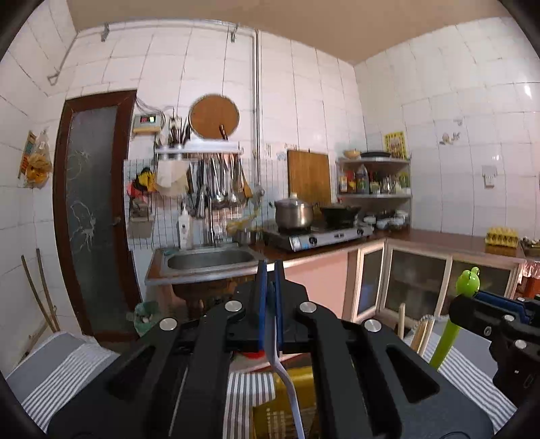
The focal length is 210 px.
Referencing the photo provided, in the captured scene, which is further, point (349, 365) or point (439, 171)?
point (439, 171)

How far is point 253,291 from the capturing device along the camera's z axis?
0.090 m

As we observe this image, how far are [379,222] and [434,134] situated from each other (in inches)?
39.59

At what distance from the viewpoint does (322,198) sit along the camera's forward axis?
1.782 m

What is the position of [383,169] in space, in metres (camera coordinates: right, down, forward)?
(1.109, -0.446, 1.781)

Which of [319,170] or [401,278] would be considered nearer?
[401,278]

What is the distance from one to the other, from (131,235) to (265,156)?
111.8cm

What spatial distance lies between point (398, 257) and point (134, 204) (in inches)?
69.99

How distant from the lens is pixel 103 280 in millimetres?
1076

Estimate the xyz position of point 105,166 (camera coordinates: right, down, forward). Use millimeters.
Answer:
(-1102, -325, 1051)

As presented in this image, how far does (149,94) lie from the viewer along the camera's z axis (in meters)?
1.116

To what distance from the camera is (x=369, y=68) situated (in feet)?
5.942

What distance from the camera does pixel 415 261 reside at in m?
1.163

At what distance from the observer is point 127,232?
1146 mm

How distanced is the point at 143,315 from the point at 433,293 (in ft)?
6.244

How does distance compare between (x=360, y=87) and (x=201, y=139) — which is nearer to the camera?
(x=201, y=139)

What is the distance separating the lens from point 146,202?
108.1 centimetres
